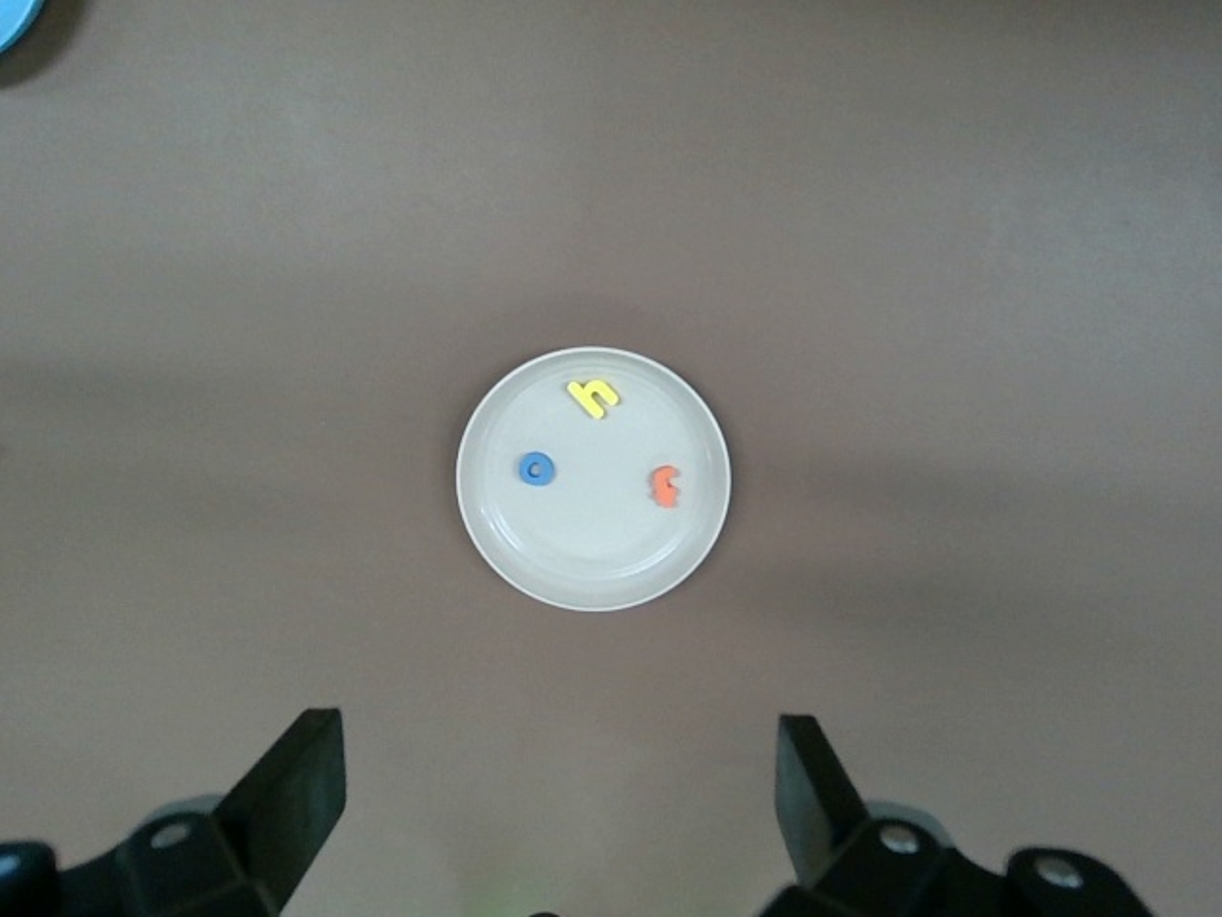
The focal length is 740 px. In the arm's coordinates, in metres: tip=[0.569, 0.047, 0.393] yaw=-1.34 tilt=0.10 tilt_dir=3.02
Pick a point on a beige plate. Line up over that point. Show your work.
Beige plate: at (594, 547)
Where the gripper would land: (614, 430)
Error right in the picture ≈ -0.016 m
Error up in the picture ≈ -0.092 m
Picture right, in the arm's axes = (cos(yaw), sin(yaw)) = (cos(-1.34), sin(-1.34)) = (0.229, -0.973)
Picture up, in the arm's axes = (-sin(yaw), cos(yaw)) = (0.973, 0.229)
Move = error right · picture right + error up · picture up = -0.016 · (0.229, -0.973) + (-0.092) · (0.973, 0.229) = (-0.093, -0.005) m
New position = tip + move = (0.569, 0.047) + (-0.093, -0.005) = (0.476, 0.042) m
Distance to move = √((-0.093)² + (-0.005)²) = 0.093 m
Lined up before the move (within 0.02 m)? 0.093 ≥ 0.02, so no
